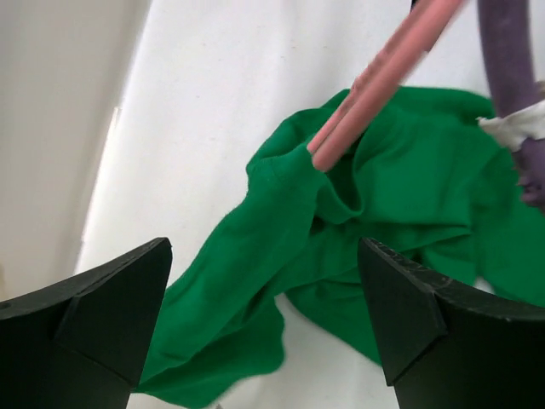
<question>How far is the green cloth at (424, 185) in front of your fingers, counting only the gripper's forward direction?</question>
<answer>11.5 centimeters more.</answer>
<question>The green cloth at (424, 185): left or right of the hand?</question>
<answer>Right, that's it.</answer>
